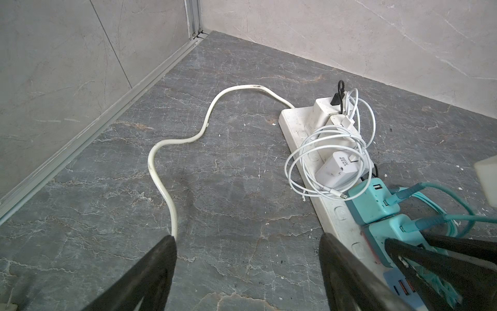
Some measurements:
Looking down the gripper's axis, the fingertips are behind the white power strip seen at (339, 224) by 9.5 centimetres.
Straight-line range from the fingertips to the teal plug seen at (368, 209): 18.0 centimetres.
To be in line with the white power strip seen at (339, 224), the fingertips should slide 11.8 centimetres right.
